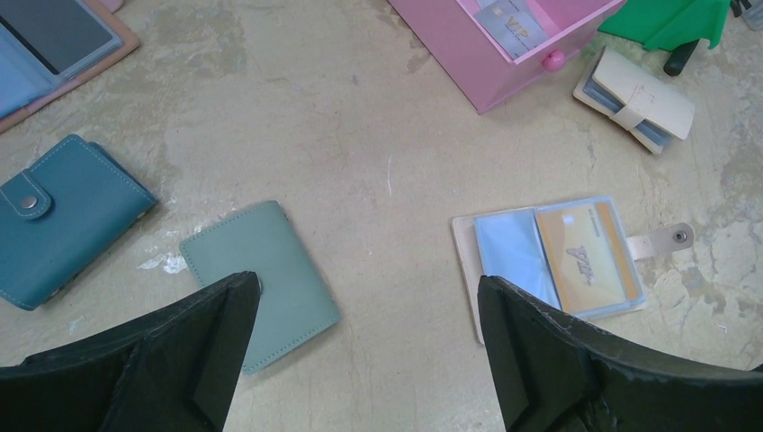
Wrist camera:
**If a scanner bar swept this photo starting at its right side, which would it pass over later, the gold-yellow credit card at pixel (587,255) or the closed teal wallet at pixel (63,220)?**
The closed teal wallet.

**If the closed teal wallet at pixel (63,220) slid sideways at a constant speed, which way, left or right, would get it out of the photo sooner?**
Left.

